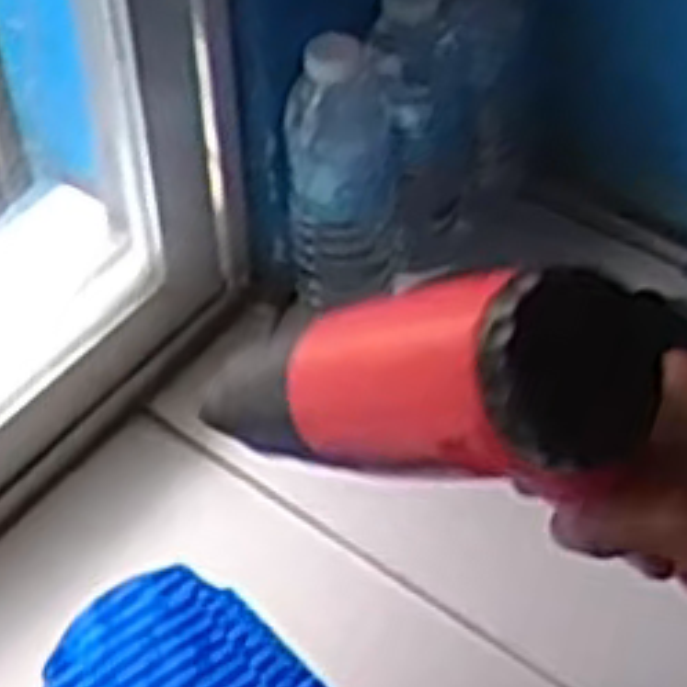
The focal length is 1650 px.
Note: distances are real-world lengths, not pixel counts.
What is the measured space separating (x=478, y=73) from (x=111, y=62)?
235 mm

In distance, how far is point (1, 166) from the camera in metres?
1.178

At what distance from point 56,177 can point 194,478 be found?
0.921ft

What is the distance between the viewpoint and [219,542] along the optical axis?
91.9 centimetres

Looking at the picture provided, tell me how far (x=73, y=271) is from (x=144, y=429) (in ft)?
0.580

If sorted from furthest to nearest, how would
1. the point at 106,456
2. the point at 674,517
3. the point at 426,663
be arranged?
the point at 106,456 → the point at 426,663 → the point at 674,517

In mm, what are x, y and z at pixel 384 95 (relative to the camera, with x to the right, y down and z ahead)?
(24, -142, 943)

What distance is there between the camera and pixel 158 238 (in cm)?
93.2

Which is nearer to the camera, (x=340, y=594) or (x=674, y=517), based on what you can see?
(x=674, y=517)

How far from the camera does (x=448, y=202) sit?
3.389ft

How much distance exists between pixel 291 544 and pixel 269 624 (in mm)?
52

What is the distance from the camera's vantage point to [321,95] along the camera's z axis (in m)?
0.885

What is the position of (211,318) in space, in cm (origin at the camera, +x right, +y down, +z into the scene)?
(-8.0, -1.5, 99.6)

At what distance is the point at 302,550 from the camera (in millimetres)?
909

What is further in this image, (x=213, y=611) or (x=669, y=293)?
(x=669, y=293)

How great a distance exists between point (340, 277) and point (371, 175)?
8.2cm

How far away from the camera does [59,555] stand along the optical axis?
907 millimetres

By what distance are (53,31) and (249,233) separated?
6.78 inches

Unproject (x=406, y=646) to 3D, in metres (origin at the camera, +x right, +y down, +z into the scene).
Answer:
(0.032, 0.155, 0.863)

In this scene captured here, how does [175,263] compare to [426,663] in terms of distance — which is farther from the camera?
[175,263]

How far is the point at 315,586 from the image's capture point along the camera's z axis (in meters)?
0.884

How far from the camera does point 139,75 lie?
2.836ft

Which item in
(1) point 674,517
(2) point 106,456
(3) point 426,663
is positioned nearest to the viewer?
(1) point 674,517
